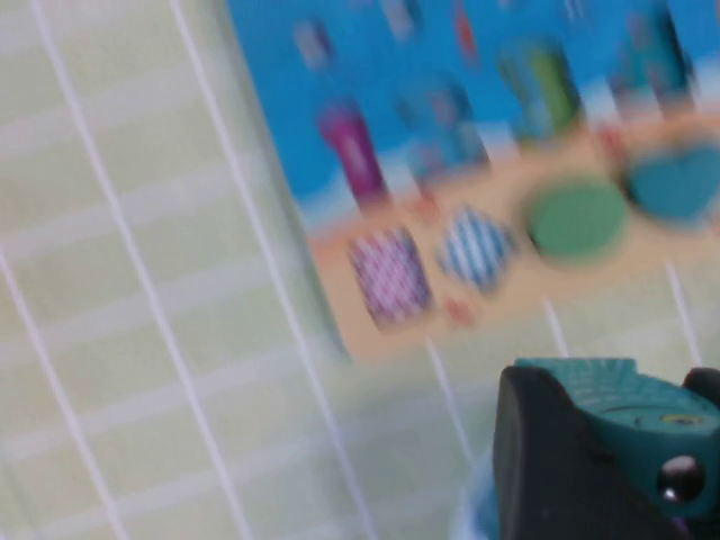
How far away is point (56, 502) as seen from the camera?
0.888ft

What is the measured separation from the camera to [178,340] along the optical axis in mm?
263

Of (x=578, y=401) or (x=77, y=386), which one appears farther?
(x=77, y=386)

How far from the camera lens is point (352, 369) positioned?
262mm

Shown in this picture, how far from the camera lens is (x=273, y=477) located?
26.8 cm

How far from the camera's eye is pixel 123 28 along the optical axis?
9.84 inches

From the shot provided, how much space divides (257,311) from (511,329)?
97mm

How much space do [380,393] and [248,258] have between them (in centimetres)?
7.3

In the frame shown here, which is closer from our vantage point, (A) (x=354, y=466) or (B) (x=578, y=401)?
(B) (x=578, y=401)

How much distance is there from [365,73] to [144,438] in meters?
0.162

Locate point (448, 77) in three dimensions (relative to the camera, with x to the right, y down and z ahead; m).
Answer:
(0.034, -0.072, 0.244)

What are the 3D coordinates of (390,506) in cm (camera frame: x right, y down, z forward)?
(1.5, 8.9, 26.8)

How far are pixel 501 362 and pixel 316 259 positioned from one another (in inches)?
3.16

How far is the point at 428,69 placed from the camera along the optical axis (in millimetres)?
244

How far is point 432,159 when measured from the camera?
248 mm

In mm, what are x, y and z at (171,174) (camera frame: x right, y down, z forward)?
(-68, -39, 256)

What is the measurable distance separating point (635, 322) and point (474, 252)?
2.61 inches

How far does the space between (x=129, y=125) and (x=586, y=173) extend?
16.7 centimetres

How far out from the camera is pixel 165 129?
25.4 centimetres

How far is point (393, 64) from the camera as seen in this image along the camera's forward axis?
0.244 metres
